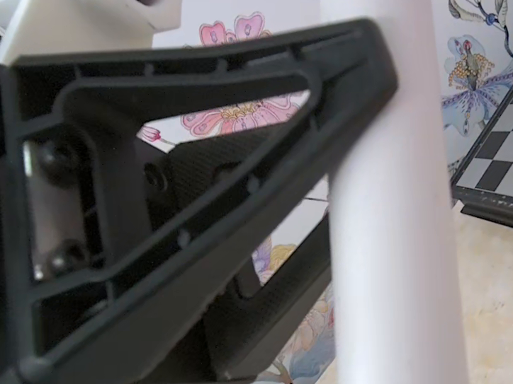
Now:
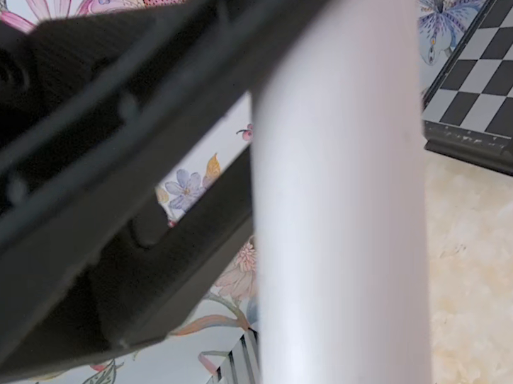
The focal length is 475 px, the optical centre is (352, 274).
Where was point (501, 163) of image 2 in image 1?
out of view
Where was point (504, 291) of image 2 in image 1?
out of view
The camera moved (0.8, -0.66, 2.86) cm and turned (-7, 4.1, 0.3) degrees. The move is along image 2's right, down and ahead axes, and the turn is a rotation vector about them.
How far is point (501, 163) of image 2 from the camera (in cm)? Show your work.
In image 1: out of view, so can't triangulate
Estimated depth ≈ 43.3 cm
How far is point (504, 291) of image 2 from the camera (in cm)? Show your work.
In image 1: out of view, so can't triangulate
Estimated depth ≈ 37.8 cm
